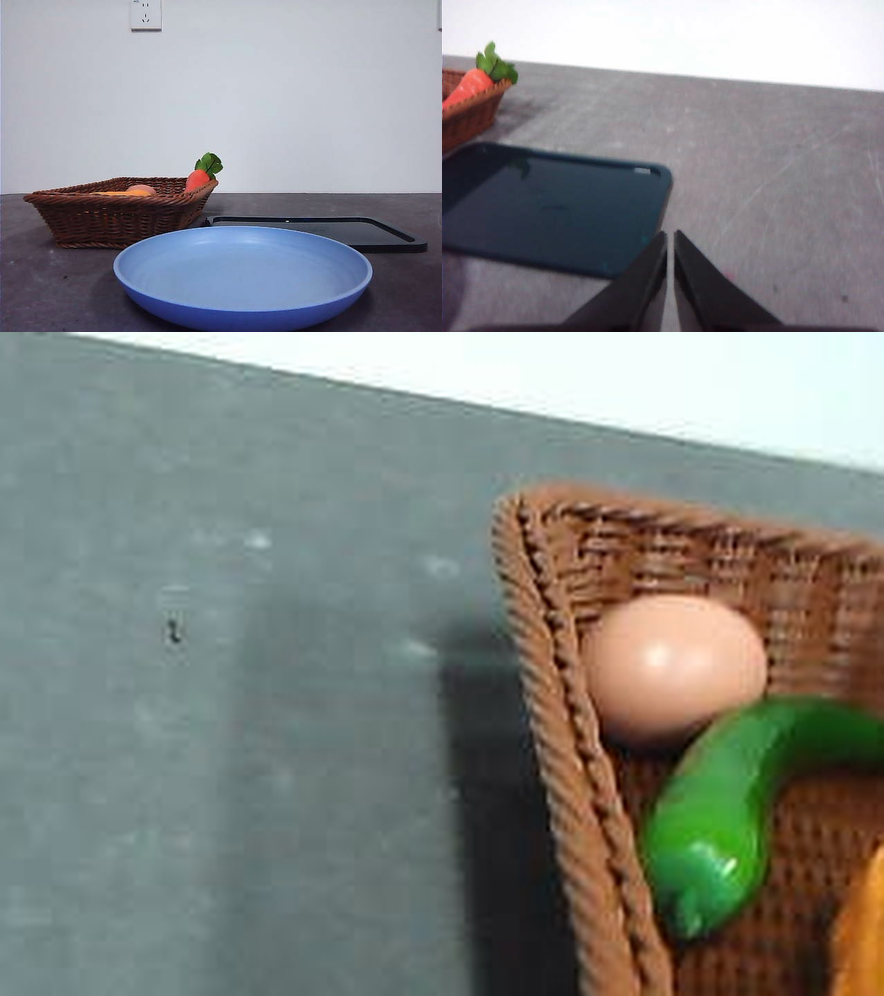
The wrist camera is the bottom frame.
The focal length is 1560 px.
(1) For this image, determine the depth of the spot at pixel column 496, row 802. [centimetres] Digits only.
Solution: 43.9
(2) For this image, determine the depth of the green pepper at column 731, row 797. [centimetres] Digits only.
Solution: 37.6
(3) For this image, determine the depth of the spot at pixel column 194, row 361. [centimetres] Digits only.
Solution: 74.6
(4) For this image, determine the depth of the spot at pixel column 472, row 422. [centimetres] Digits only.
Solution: 75.4
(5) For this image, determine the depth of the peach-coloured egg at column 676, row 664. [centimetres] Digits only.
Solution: 44.0
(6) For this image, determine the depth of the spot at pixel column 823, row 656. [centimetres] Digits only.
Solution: 50.1
